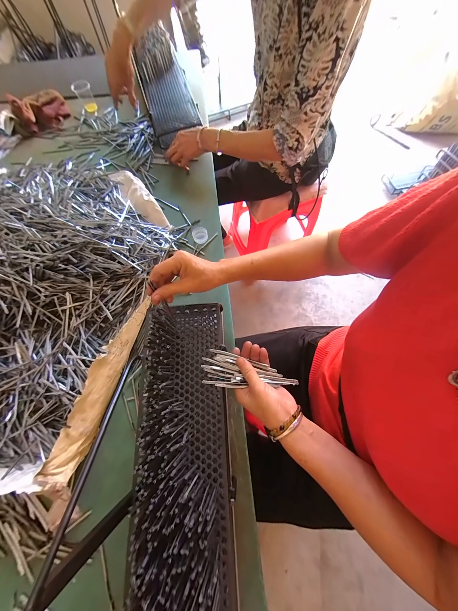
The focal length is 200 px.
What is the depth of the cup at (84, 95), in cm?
74.3
